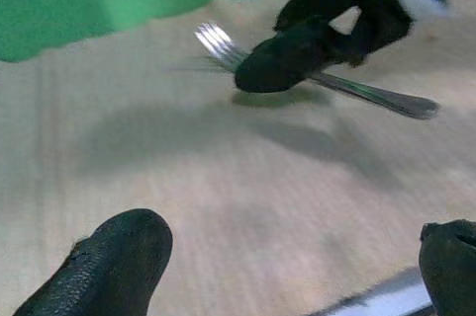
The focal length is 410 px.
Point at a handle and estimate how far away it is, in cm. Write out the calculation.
Location: (413, 107)
Endpoints: (313, 81), (437, 112)
Span in pixels = √((437 - 313)² + (112 - 81)²) = 128 px
Actual span ≈ 8.7 cm
Depth = focal length × actual span / span in pixels = 410 × 8.7 / 128 = 27.9 cm
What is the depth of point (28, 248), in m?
0.23
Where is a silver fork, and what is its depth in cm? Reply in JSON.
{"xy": [222, 47], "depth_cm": 31.8}
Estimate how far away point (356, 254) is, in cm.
20.5
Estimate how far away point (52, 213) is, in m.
0.24
